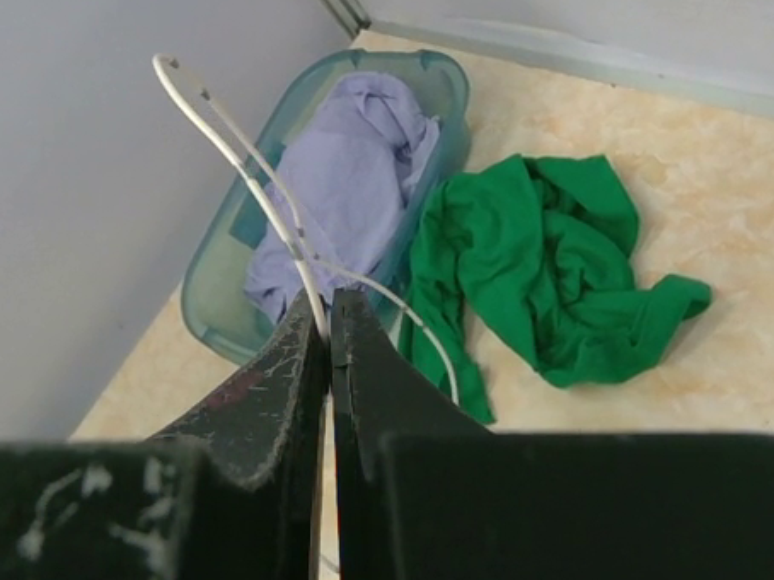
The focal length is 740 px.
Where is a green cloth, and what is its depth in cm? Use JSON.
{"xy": [522, 248], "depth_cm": 63.7}
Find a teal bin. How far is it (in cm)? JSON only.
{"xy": [231, 326], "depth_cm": 77.6}
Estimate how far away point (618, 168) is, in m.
0.689
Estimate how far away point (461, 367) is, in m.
0.645
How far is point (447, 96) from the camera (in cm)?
76.3
